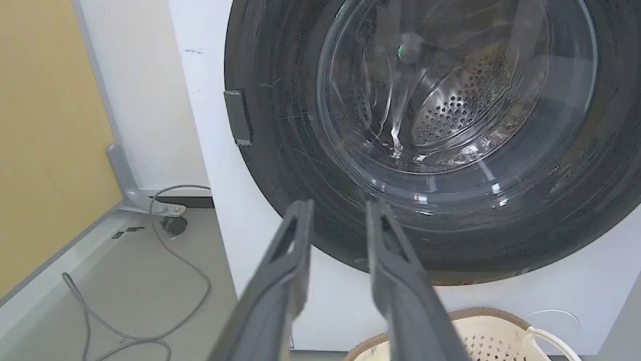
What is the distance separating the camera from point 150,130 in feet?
3.48

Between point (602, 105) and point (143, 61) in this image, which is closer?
point (602, 105)

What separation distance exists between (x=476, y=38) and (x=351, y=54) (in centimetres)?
14.6

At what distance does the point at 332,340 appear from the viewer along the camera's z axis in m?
0.61

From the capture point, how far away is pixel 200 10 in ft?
1.27

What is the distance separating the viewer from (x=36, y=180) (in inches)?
32.51

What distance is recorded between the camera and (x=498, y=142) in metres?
0.45

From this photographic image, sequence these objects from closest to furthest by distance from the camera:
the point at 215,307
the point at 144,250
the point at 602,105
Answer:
the point at 602,105, the point at 215,307, the point at 144,250

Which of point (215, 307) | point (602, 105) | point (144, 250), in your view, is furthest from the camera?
point (144, 250)

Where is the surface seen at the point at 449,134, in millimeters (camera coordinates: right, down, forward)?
(171, -61, 465)

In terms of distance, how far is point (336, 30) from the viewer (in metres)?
0.40

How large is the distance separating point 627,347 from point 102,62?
135.7 cm

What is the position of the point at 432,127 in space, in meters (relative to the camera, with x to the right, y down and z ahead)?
(0.148, -0.071, 0.466)

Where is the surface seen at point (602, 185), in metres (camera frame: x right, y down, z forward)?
(0.320, 0.005, 0.377)

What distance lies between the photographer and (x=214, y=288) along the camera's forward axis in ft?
2.77

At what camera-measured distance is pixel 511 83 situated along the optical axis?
41.8 cm

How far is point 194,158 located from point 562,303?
3.194ft

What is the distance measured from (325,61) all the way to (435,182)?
0.22 m

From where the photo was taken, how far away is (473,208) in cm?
44.9

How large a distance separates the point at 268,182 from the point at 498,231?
292mm

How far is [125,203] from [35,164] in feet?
1.00

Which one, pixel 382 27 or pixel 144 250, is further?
pixel 144 250

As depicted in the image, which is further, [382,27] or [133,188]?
[133,188]
